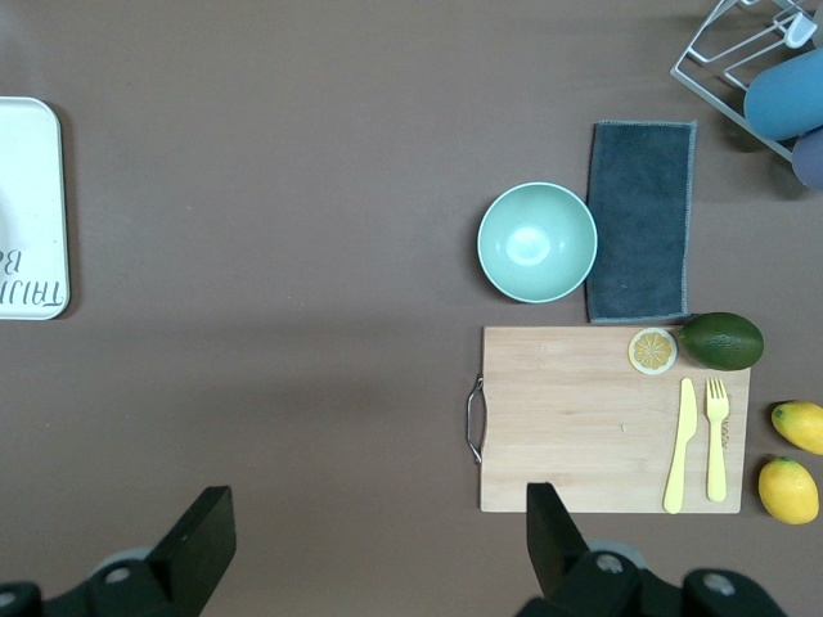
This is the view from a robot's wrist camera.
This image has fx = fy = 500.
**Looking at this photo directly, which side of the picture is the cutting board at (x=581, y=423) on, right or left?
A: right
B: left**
A

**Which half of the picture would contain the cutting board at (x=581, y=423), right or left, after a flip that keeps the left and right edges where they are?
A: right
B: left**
A

